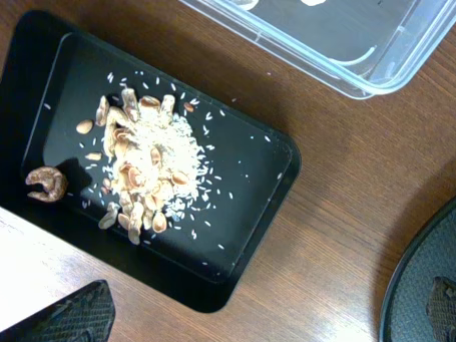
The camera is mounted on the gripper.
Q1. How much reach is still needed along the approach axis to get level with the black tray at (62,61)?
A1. 256 millimeters

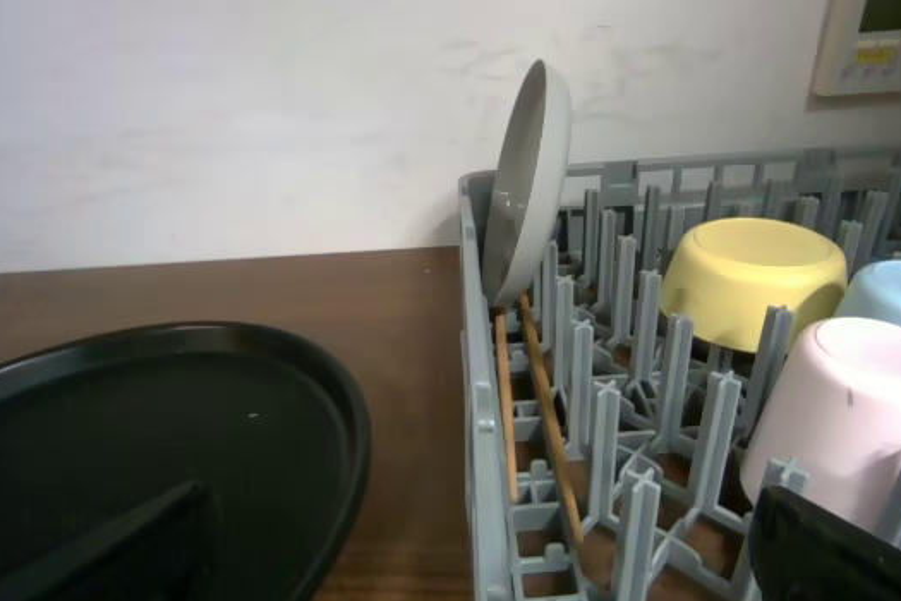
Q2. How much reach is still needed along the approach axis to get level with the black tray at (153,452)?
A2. 214 millimeters

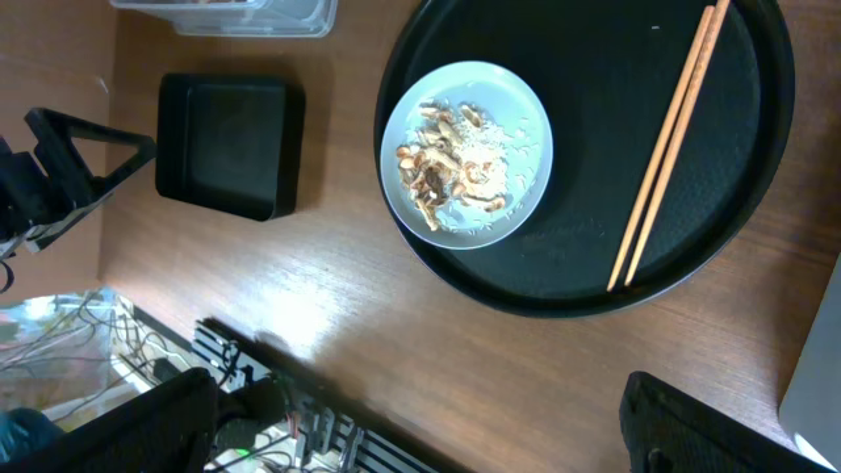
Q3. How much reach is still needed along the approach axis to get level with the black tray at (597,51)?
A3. 344 millimeters

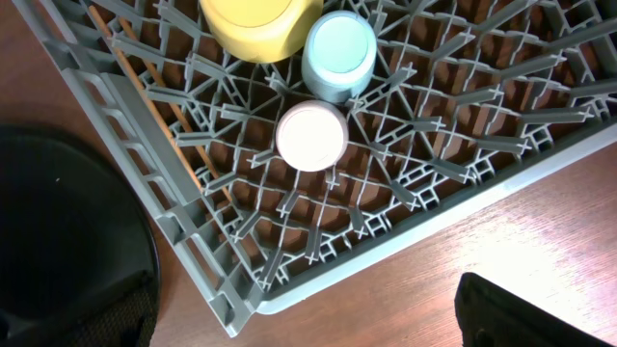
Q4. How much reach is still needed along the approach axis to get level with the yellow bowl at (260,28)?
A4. 224 millimeters

